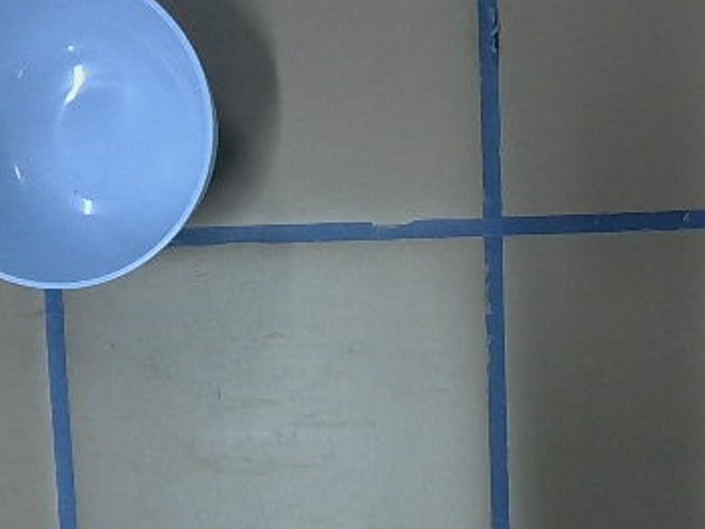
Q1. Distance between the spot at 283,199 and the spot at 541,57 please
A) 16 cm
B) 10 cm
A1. A

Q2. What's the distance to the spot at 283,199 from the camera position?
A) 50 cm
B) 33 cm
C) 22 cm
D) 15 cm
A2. A

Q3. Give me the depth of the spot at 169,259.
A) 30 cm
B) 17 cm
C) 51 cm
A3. C

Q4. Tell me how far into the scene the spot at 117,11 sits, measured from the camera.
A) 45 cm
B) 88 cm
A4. A

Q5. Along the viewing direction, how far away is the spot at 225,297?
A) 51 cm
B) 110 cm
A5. A

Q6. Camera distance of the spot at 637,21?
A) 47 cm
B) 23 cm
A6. A

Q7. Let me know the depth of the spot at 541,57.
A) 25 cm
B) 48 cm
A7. B

